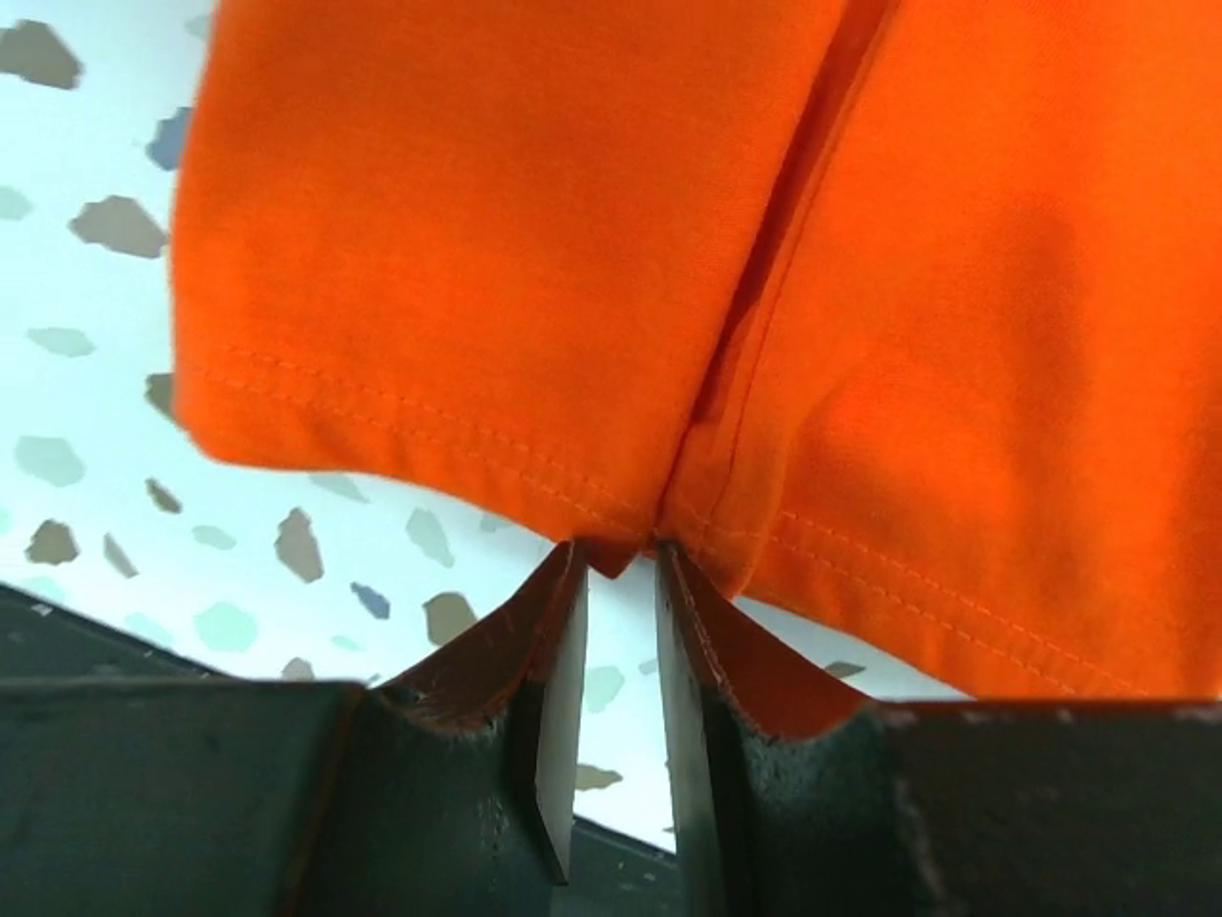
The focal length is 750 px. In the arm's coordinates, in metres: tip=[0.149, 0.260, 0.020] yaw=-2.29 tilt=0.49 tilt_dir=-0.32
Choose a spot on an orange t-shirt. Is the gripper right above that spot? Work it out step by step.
Orange t-shirt: pixel (829, 295)
Where the gripper would land: (619, 560)
Offset right in the image ≈ 0.034 m
Offset up in the image ≈ 0.055 m
Image right, in the arm's axes = (cos(yaw), sin(yaw)) = (cos(-2.29), sin(-2.29)) = (-0.659, -0.752)
Image up, in the arm's axes = (-sin(yaw), cos(yaw)) = (0.752, -0.659)
Move = offset right × image right + offset up × image up = 0.034 × (-0.659, -0.752) + 0.055 × (0.752, -0.659) = (0.019, -0.062) m
Goal = tip + move = (0.149, 0.260) + (0.019, -0.062) = (0.168, 0.198) m
Length of the move = √(0.019² + (-0.062)²) = 0.065 m
Lined up (within 0.02 m)? 0.065 ≥ 0.02, so no
